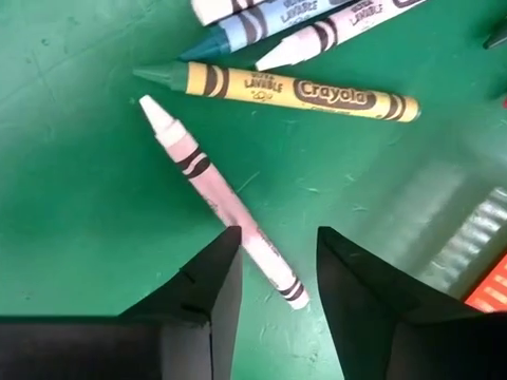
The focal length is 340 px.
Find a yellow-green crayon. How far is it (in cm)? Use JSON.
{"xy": [195, 78], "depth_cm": 9.4}
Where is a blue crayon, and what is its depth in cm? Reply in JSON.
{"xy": [263, 20], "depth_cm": 9.3}
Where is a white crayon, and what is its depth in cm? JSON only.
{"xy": [174, 137], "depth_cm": 10.0}
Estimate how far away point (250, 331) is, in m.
0.14
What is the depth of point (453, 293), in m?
0.17
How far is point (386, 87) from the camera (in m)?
0.12
